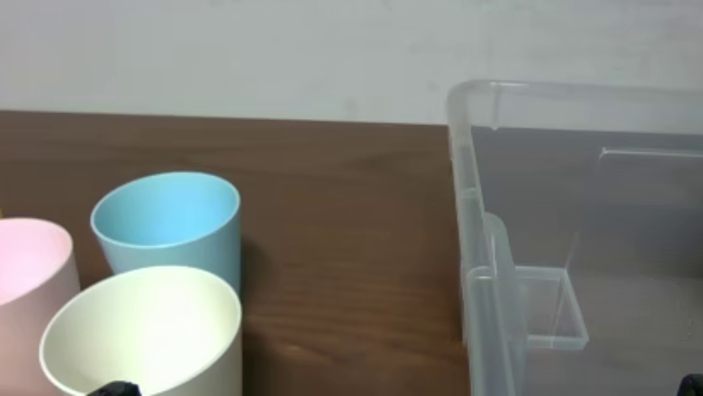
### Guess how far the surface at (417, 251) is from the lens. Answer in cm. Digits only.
41.0

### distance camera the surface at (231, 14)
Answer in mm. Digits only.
558

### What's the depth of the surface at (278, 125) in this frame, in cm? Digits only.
61.1

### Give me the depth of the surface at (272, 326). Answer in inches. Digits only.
13.6

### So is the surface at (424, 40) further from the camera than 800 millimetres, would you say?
No.

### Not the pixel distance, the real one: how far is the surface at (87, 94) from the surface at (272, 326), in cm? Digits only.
41.0

